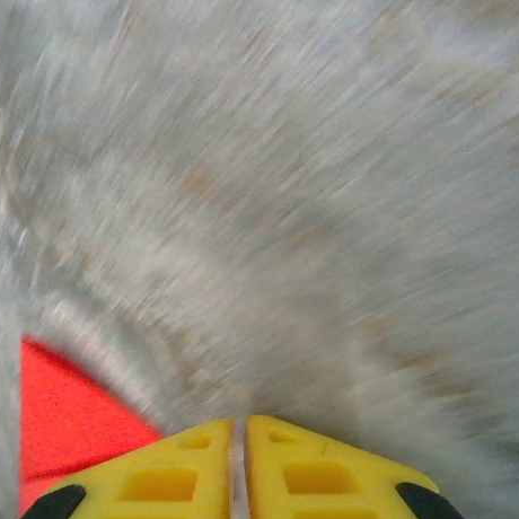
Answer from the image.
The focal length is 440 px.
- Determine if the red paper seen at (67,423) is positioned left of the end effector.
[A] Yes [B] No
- [A]
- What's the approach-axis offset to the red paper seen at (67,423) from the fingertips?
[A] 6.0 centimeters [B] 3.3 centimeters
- [B]
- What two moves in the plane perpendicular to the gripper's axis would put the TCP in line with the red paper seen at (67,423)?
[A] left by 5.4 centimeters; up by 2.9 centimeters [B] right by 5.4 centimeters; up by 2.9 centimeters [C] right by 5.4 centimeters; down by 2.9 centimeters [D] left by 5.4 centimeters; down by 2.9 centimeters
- [D]
